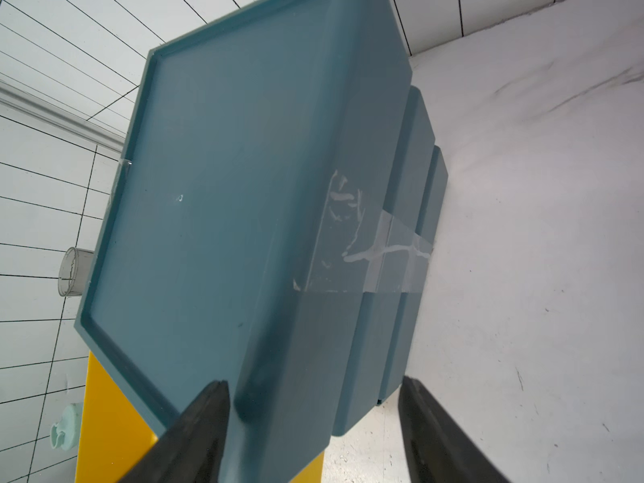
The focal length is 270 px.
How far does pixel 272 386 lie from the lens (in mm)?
98

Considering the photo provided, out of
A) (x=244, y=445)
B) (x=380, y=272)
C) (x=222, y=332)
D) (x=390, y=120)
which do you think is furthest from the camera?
(x=380, y=272)

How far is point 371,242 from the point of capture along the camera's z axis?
14.5cm

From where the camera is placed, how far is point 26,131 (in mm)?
531

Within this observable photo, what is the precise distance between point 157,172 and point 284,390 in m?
0.152

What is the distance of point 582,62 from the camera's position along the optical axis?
0.255 metres

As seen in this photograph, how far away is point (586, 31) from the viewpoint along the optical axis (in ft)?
0.845

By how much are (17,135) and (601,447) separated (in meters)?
0.942

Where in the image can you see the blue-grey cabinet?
(229, 188)

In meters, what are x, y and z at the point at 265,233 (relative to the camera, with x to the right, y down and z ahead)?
(-0.024, -0.003, 0.114)

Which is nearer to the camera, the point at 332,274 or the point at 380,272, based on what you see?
the point at 332,274

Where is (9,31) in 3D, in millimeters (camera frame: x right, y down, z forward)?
(-456, -286, 376)

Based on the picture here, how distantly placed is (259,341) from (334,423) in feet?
0.282

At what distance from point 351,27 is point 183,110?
0.390 feet

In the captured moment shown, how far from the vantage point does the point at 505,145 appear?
275 millimetres

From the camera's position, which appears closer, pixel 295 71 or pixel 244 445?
pixel 244 445

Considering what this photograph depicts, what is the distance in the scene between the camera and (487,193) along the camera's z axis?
275 mm

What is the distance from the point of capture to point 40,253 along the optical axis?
0.549m
